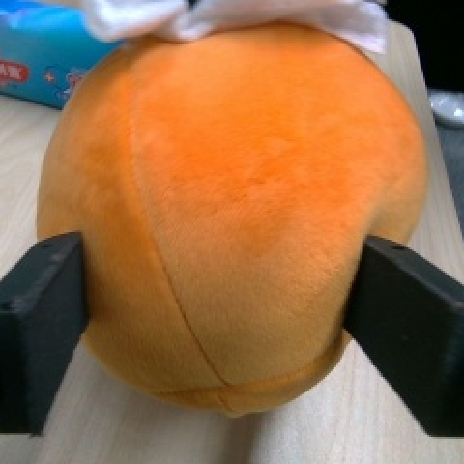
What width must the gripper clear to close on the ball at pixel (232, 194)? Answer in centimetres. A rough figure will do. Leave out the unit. 7
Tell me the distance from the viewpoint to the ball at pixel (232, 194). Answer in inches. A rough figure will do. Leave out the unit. 3
